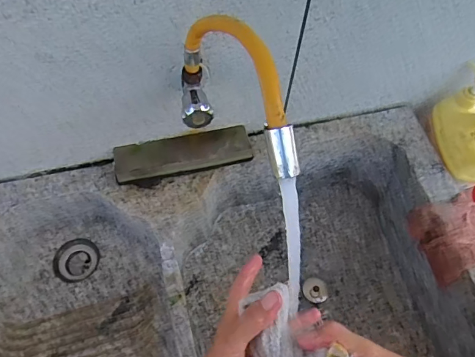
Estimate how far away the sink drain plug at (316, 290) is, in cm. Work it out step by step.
Endpoints: (315, 277), (315, 304)
True span ≈ 4.8 cm
Apparent span = 304 - 277 = 27 px
Focal length ≈ 420 px
Depth = focal length × true span / apparent span = 420 × 4.8 / 27 = 74.7 cm
